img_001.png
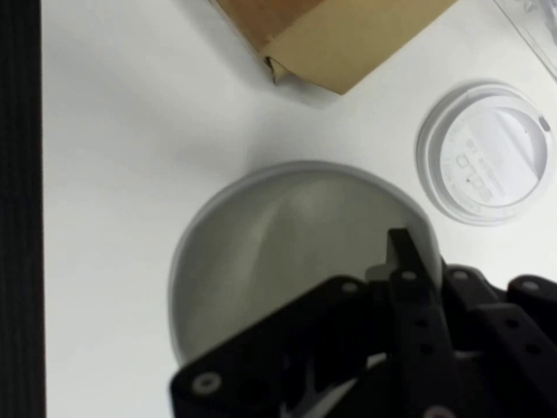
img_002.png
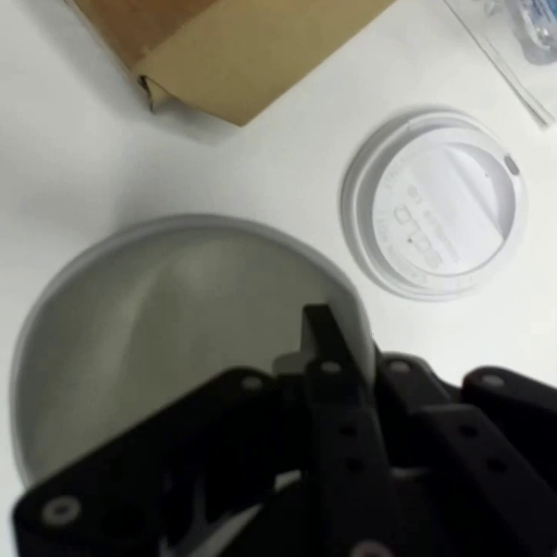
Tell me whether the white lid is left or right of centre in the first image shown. right
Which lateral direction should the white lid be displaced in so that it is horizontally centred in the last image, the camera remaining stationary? left
